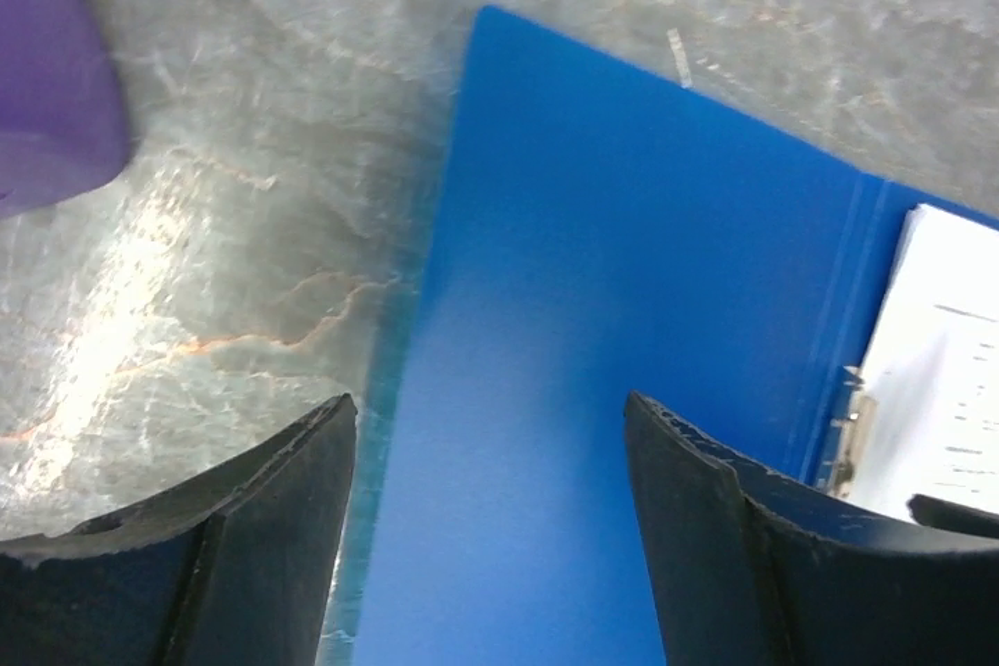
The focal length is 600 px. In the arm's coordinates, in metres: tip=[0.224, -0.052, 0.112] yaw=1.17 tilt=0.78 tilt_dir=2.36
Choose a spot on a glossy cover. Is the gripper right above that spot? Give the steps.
Glossy cover: pixel (11, 104)
Where the gripper would land: (402, 339)
Error right in the image ≈ -0.112 m
Error up in the image ≈ 0.078 m
Image right, in the arm's axes = (cos(yaw), sin(yaw)) = (cos(1.17), sin(1.17)) = (0.390, 0.921)
Image up, in the arm's axes = (-sin(yaw), cos(yaw)) = (-0.921, 0.390)
Move = error right × image right + error up × image up = -0.112 × (0.390, 0.921) + 0.078 × (-0.921, 0.390) = (-0.116, -0.073) m
Goal = tip + move = (0.224, -0.052) + (-0.116, -0.073) = (0.108, -0.125) m
Distance to move = √((-0.116)² + (-0.073)²) = 0.137 m
Lined up (within 0.02 m)? 0.137 ≥ 0.02, so no
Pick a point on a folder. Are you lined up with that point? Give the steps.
Folder: pixel (666, 246)
Where the gripper would land: (402, 339)
Error right in the image ≈ 0.127 m
Error up in the image ≈ 0.036 m
Image right, in the arm's axes = (cos(yaw), sin(yaw)) = (cos(1.17), sin(1.17)) = (0.390, 0.921)
Image up, in the arm's axes = (-sin(yaw), cos(yaw)) = (-0.921, 0.390)
Move = error right × image right + error up × image up = 0.127 × (0.390, 0.921) + 0.036 × (-0.921, 0.390) = (0.016, 0.131) m
Goal = tip + move = (0.224, -0.052) + (0.016, 0.131) = (0.240, 0.079) m
Distance to move = √(0.016² + 0.131²) = 0.132 m
Lined up (within 0.02 m)? 0.132 ≥ 0.02, so no
